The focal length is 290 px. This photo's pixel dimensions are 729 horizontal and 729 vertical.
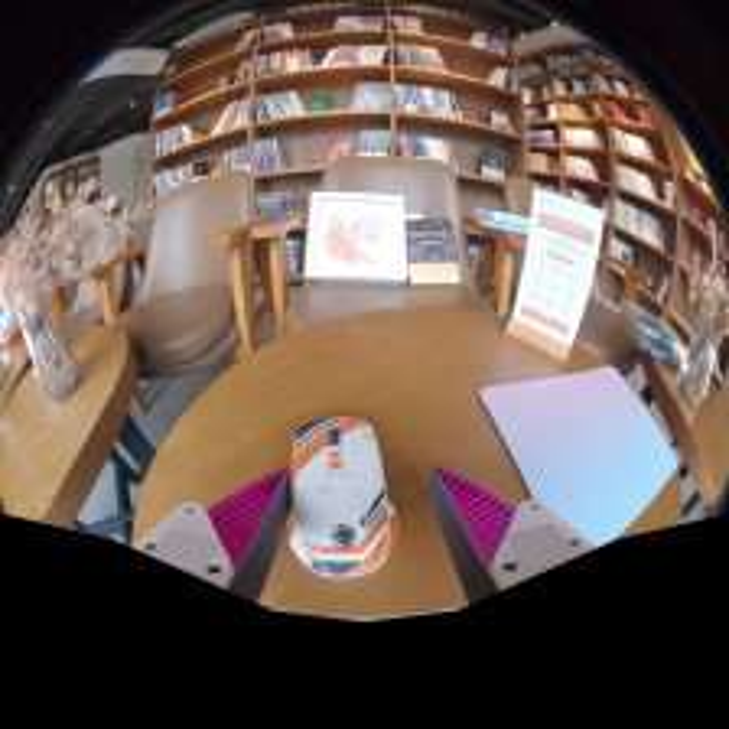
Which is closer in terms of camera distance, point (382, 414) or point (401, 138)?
point (382, 414)

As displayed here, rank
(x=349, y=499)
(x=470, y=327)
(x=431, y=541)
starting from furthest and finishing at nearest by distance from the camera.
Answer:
(x=470, y=327) → (x=431, y=541) → (x=349, y=499)

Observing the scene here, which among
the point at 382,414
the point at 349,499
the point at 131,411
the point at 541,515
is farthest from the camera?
the point at 131,411

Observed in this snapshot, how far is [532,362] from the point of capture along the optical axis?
31.4cm

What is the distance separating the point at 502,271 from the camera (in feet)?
2.043

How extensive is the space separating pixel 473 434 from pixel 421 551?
11.5 centimetres

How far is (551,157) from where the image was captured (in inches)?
76.26

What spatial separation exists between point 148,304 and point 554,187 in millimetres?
3704

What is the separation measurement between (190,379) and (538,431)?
1267 mm

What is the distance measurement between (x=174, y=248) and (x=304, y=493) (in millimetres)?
1039

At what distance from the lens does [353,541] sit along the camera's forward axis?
11.9 cm

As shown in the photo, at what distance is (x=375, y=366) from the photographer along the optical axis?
30.8 centimetres

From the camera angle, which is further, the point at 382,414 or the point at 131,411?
the point at 131,411

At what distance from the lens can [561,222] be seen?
0.257 metres

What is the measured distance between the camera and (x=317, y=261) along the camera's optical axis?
761 mm

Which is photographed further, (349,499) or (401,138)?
(401,138)

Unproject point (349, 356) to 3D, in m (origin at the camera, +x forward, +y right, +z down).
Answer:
(0.322, -0.017, -0.008)

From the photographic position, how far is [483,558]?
0.069 metres

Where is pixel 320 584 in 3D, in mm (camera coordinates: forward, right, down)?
(133, -27, 135)

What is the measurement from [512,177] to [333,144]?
125.4cm

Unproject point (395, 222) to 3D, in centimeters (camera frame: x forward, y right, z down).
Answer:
(76.3, 9.0, -41.1)

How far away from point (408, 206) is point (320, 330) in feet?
2.113

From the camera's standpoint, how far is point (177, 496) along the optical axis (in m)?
0.170
